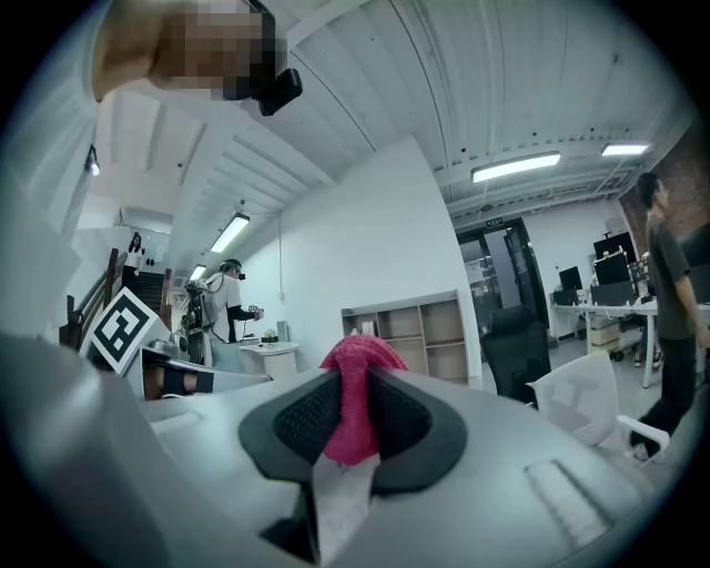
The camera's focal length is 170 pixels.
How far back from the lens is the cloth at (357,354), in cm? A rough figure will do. Relative to the camera, the cloth at (357,354) sits at a depth of 10 centimetres.
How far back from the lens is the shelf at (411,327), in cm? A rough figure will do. Relative to the camera, the shelf at (411,327) sits at a depth of 119 centimetres.
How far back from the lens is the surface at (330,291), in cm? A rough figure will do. Relative to the camera, the surface at (330,291) sits at a depth of 161 centimetres.
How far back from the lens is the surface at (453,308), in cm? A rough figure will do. Relative to the camera, the surface at (453,308) sits at a depth of 105 centimetres.
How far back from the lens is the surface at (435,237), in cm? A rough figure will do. Relative to the camera, the surface at (435,237) sits at a depth of 116 centimetres.
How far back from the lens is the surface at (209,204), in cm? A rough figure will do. Relative to the camera, the surface at (209,204) sits at a depth of 171 centimetres.
